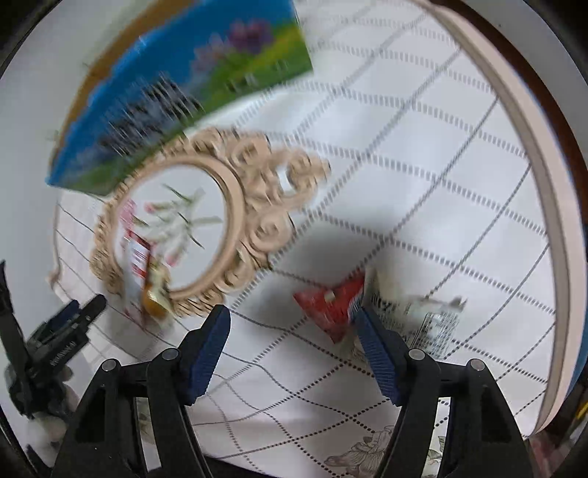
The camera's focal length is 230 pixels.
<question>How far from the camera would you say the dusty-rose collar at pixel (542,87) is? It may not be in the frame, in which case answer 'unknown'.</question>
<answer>unknown</answer>
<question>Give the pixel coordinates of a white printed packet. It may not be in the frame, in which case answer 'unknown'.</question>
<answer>(423,316)</answer>
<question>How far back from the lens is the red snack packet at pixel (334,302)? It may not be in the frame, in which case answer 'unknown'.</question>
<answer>0.174 m</answer>
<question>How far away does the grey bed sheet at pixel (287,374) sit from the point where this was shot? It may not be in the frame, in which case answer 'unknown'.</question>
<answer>unknown</answer>
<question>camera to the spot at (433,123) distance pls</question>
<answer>0.136 m</answer>
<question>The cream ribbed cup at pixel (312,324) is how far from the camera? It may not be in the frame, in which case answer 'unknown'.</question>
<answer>unknown</answer>
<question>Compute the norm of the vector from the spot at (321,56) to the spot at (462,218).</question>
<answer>0.193 m</answer>
